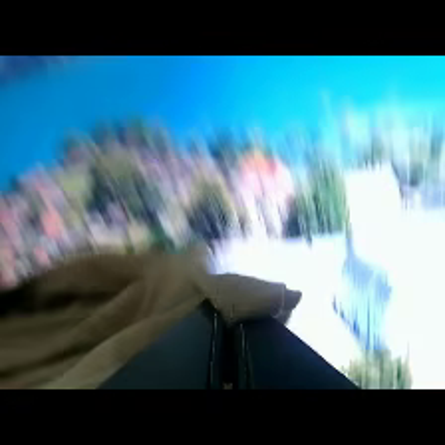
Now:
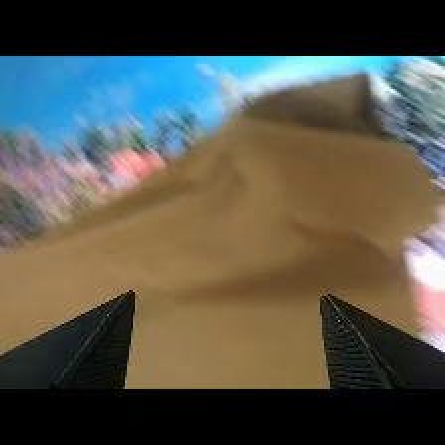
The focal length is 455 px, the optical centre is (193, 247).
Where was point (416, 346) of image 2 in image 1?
on the gripper
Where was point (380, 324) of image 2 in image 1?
on the gripper
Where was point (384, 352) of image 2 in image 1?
on the gripper
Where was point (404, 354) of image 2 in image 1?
on the gripper
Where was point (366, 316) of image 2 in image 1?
on the gripper
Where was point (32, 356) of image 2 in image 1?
on the gripper
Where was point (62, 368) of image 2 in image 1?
on the gripper
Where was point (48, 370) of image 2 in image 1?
on the gripper
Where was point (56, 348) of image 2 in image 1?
on the gripper
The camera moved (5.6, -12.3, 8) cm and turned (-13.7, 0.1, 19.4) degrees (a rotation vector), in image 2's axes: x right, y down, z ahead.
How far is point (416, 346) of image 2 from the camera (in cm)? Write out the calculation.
Match in image 1: it moves with the camera, so can't triangulate
Estimated depth ≈ 12.4 cm
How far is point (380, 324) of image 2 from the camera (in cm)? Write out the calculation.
Match in image 1: it moves with the camera, so can't triangulate
Estimated depth ≈ 14.2 cm
